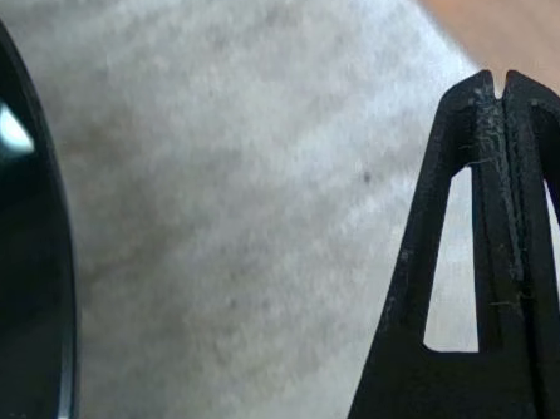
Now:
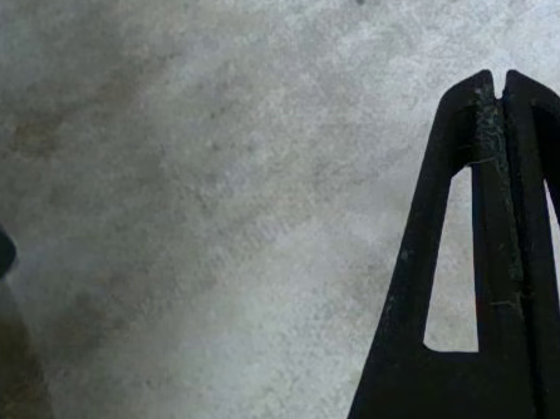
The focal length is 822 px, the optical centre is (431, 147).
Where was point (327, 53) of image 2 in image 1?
[337, 223]
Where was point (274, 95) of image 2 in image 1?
[288, 259]
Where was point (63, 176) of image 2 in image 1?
[92, 328]
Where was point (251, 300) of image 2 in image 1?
out of view
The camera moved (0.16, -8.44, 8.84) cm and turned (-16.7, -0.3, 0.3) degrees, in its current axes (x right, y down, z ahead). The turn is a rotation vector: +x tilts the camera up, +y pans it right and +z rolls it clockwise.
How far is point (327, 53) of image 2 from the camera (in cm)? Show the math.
In image 1: (337, 223)
Lens distortion: small
Without the rotation = (337, 223) rotated by (16.7, 0.3, -0.3) degrees = (340, -18)
Disparity in y = -18 - 53 = -71 px
Pixels from centre = -18 - 147 = -165 px
Depth = (focal length * move down - pixels from centre * move ahead) / disparity = (822 * (-8.44) - (-165) * 8.84) / (-71) = (-6937.68 - (-1458.6)) / (-71) = -5479.08 / (-71) = 77.2 cm
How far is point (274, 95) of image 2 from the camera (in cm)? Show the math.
In image 1: (288, 259)
Lens distortion: small
Without the rotation = (288, 259) rotated by (16.7, 0.3, -0.3) degrees = (292, 18)
Disparity in y = 18 - 95 = -77 px
Pixels from centre = 18 - 147 = -129 px
Depth = (focal length * move down - pixels from centre * move ahead) / disparity = (822 * (-8.44) - (-129) * 8.84) / (-77) = (-6937.68 - (-1140.36)) / (-77) = -5797.32 / (-77) = 75.3 cm
